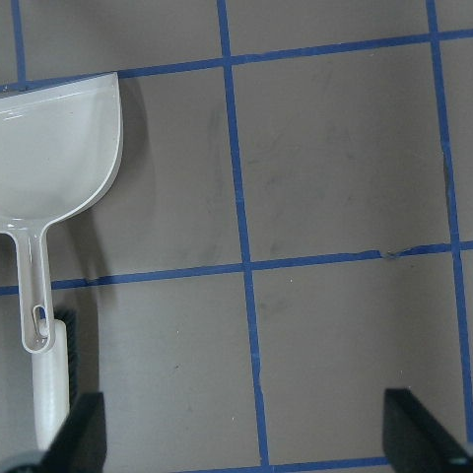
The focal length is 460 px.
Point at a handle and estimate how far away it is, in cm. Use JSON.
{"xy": [33, 261], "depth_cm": 47.1}
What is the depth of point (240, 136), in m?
0.530
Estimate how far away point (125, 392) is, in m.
0.542
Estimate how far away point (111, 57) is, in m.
0.535
